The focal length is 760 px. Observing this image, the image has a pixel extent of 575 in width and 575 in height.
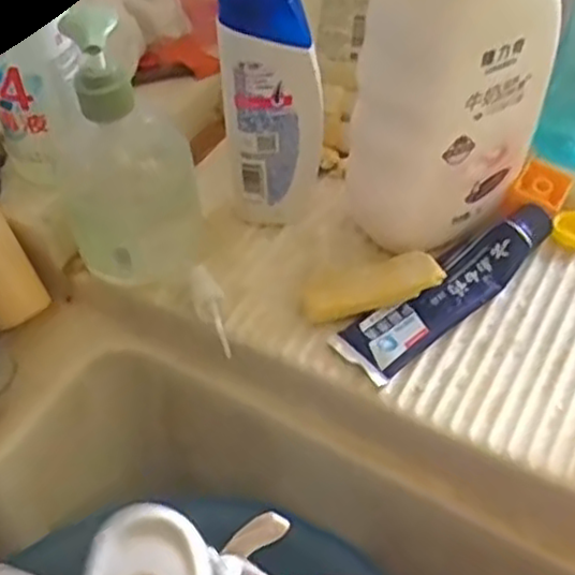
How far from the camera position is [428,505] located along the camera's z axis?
17.73 inches

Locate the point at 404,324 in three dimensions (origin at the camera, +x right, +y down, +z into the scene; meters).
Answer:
(0.070, 0.022, 0.456)

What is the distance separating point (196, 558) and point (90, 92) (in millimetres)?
253

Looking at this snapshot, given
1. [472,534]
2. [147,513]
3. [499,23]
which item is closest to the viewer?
[147,513]

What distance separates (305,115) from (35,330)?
22.8 centimetres

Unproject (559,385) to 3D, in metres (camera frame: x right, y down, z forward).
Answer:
(0.154, 0.056, 0.436)

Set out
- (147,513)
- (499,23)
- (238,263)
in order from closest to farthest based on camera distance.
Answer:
(147,513)
(499,23)
(238,263)

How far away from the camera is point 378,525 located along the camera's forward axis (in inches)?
19.24

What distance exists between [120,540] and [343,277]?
0.228 meters

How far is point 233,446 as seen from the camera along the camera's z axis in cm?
52.2

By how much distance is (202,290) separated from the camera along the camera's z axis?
46.5 cm

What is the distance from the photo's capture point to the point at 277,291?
480 mm

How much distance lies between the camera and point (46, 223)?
49.5 centimetres

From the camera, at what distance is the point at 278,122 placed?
0.468 m

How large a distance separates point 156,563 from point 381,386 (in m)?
0.177

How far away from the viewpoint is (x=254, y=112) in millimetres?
461

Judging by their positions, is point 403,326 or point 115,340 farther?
point 115,340

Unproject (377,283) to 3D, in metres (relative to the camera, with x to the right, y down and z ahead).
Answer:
(0.055, -0.002, 0.472)

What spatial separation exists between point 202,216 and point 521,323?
21.6cm

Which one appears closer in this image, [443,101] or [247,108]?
[443,101]

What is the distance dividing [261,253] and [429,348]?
13.0 centimetres

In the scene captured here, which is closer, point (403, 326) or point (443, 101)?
point (443, 101)

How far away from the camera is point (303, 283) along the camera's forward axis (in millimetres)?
480
